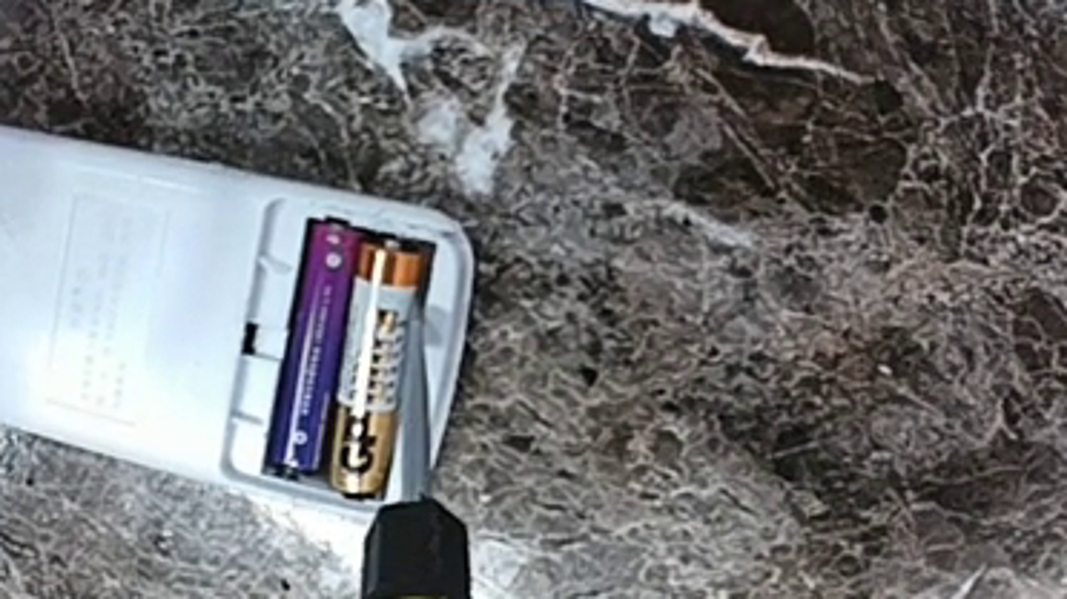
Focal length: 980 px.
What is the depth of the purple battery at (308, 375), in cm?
16.5
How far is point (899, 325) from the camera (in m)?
0.16
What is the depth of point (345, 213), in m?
0.16
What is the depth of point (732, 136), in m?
0.16
